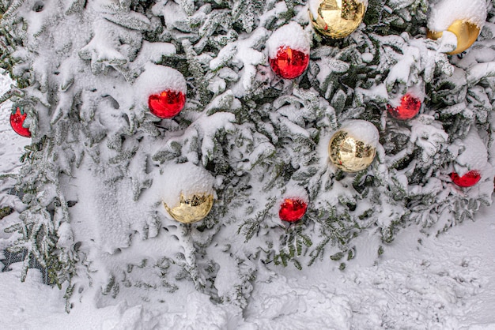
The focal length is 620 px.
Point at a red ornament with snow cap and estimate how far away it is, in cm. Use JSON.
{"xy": [289, 50], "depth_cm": 172.9}
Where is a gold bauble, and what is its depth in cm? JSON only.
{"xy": [461, 34], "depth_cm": 184.1}
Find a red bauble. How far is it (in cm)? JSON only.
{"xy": [289, 62], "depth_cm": 173.9}
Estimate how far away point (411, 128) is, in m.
1.985
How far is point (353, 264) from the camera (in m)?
2.184
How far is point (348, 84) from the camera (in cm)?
192.6
